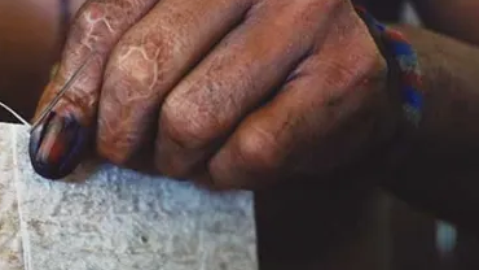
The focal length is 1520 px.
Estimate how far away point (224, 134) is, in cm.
42.0
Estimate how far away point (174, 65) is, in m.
0.413
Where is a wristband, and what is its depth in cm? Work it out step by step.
Position in the image: (400, 66)
Edge pixels: (363, 8), (421, 120)
Apparent span = √((421 - 363)² + (120 - 8)²) = 126 px
Actual span ≈ 3.8 cm
Distance = focal length · actual span / apparent span = 1520 · 3.8 / 126 = 45.8 cm
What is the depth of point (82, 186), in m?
0.414
